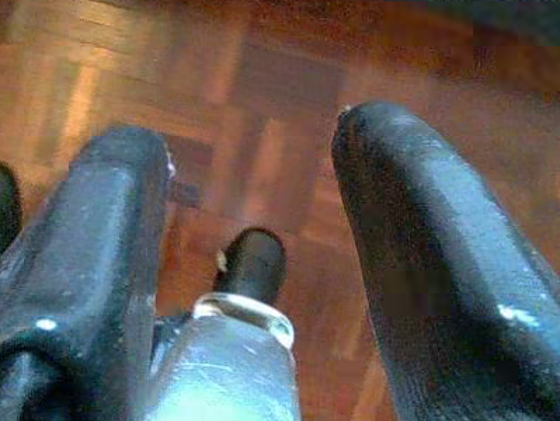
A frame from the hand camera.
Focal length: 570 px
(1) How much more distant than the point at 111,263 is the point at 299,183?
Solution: The point at 299,183 is 24.0 inches farther back.
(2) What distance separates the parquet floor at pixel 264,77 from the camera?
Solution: The camera is 25.8 inches from the parquet floor at pixel 264,77.
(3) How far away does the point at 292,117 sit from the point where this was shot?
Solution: Approximately 26.1 inches.
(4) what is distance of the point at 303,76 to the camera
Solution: 25.9 inches from the camera.
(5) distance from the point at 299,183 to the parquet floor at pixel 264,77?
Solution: About 5.2 inches apart.
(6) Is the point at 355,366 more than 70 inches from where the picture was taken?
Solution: No.
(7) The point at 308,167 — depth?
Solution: The camera is 26.3 inches from the point at 308,167.
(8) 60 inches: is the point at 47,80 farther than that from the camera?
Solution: No.
